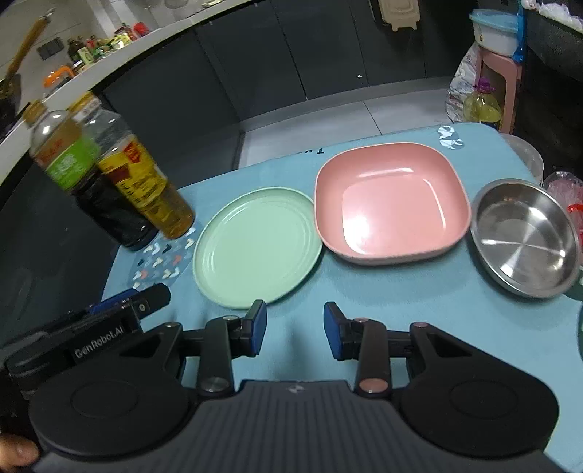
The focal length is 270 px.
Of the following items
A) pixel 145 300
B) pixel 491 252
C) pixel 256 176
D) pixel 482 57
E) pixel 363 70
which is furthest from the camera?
pixel 363 70

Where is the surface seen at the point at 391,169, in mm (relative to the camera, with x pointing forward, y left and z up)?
(272, -106, 77)

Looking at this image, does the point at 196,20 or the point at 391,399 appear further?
the point at 196,20

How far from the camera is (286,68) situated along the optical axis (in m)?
1.149

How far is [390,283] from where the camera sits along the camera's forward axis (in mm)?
214

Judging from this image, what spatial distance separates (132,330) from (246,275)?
0.443ft

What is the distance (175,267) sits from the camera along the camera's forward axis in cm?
30.3

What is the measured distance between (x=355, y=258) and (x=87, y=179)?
0.311 metres

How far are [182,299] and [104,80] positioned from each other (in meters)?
0.592

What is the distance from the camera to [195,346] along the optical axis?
8.3 centimetres

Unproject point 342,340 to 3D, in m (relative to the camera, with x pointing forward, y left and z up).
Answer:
(0.090, -0.017, -0.035)

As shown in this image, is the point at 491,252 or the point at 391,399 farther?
the point at 491,252

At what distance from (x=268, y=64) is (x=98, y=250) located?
3.784 feet

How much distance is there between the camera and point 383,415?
45 mm

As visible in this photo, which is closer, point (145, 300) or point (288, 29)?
point (145, 300)

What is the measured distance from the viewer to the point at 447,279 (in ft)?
0.650

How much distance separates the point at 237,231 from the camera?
0.297m

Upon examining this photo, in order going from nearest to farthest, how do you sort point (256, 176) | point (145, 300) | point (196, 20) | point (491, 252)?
1. point (145, 300)
2. point (491, 252)
3. point (256, 176)
4. point (196, 20)

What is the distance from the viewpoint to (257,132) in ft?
4.693

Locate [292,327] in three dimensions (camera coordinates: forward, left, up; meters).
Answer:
(0.219, 0.001, -0.072)

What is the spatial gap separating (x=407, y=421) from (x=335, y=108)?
1523mm

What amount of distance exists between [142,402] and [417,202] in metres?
0.263

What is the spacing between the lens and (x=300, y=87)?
124.1cm
